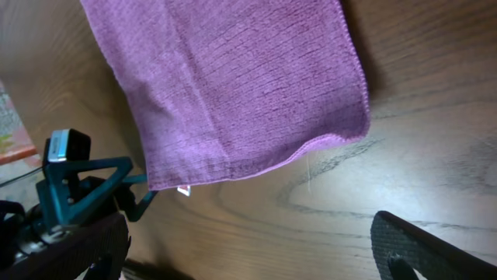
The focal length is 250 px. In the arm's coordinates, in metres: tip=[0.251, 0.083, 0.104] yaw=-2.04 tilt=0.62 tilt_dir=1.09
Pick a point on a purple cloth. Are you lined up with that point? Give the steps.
Purple cloth: pixel (238, 73)
Where the gripper would land if it went straight down: (329, 145)
Error right in the image ≈ -0.092 m
Error up in the image ≈ 0.033 m
Image right, in the arm's axes = (cos(yaw), sin(yaw)) = (cos(-2.04), sin(-2.04)) = (-0.452, -0.892)
Image up, in the arm's axes = (-sin(yaw), cos(yaw)) = (0.892, -0.452)
Move = error right × image right + error up × image up = -0.092 × (-0.452, -0.892) + 0.033 × (0.892, -0.452) = (0.071, 0.067) m
Goal = tip + move = (0.251, 0.083) + (0.071, 0.067) = (0.322, 0.150) m
Length of the move = √(0.071² + 0.067²) = 0.098 m
Lined up (within 0.02 m)? 0.098 ≥ 0.02, so no
